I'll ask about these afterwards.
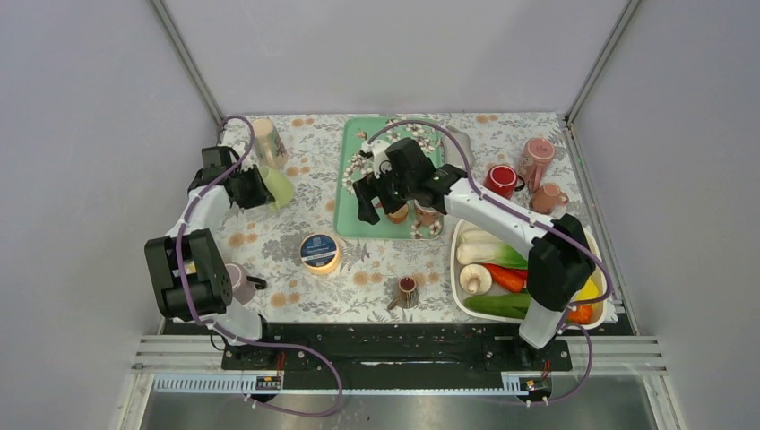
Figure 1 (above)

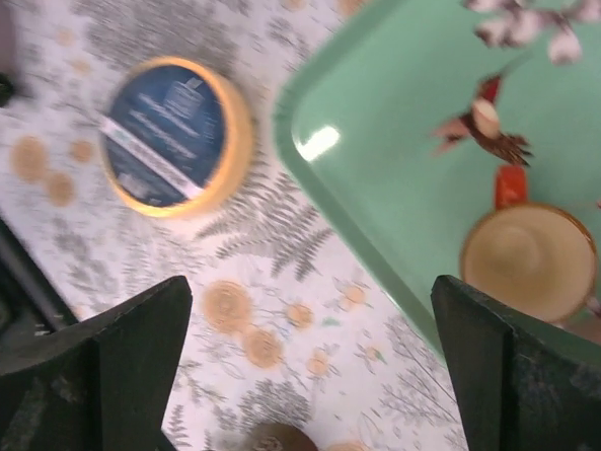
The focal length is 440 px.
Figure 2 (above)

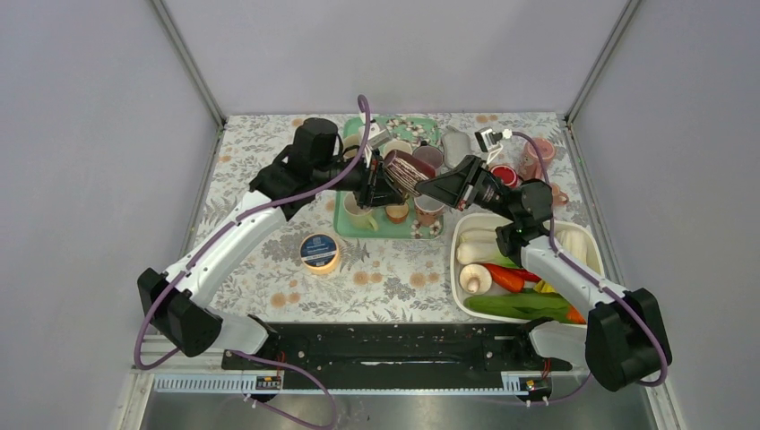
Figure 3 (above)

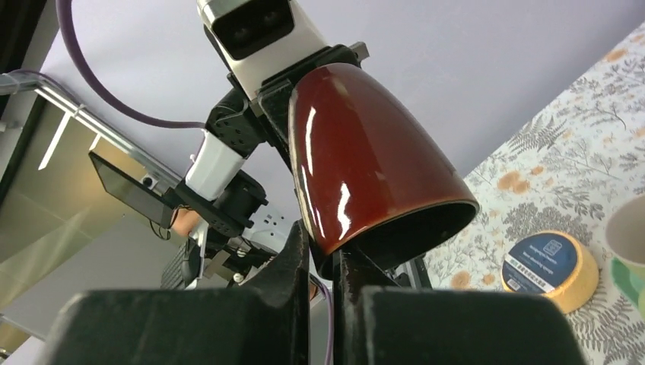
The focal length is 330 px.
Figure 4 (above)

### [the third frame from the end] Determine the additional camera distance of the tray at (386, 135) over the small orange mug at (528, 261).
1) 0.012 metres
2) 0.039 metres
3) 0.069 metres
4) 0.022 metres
3

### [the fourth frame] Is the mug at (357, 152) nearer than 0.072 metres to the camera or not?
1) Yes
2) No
2

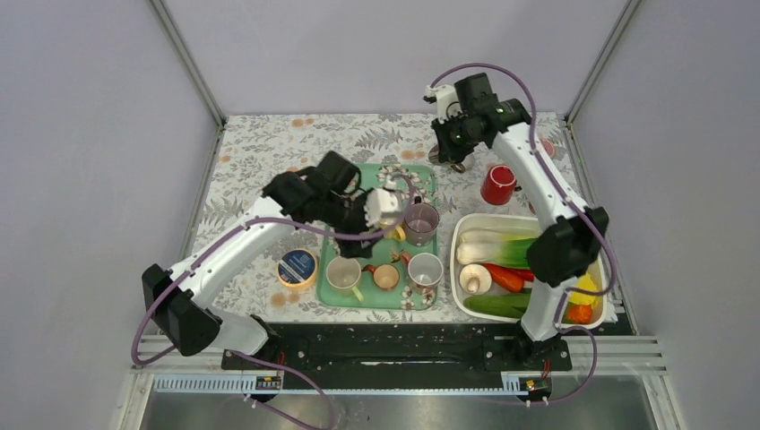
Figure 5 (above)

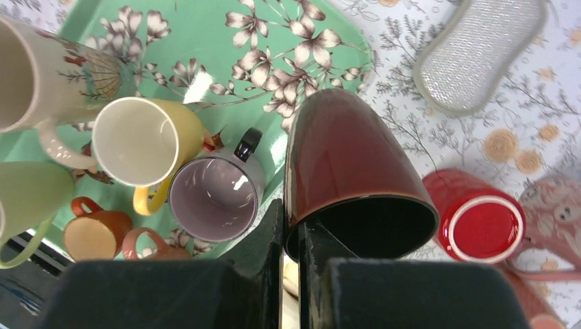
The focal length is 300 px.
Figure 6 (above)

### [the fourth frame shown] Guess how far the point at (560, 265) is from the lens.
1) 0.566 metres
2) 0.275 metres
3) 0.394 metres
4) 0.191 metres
3

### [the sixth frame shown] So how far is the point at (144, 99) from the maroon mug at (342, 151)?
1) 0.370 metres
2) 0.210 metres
2

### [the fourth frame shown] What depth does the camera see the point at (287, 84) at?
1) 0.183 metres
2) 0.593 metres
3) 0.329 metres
1

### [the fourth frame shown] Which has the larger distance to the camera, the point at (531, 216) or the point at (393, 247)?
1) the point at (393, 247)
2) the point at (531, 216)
2

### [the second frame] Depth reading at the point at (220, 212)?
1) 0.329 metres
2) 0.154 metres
1

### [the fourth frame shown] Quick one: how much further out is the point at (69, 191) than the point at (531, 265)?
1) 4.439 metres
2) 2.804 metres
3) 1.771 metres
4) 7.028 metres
3

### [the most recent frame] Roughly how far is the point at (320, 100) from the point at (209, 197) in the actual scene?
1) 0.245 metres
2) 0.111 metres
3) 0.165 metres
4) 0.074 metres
1

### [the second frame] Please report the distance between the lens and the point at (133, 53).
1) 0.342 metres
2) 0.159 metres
1

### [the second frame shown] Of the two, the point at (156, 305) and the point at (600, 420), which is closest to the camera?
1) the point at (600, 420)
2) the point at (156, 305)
1

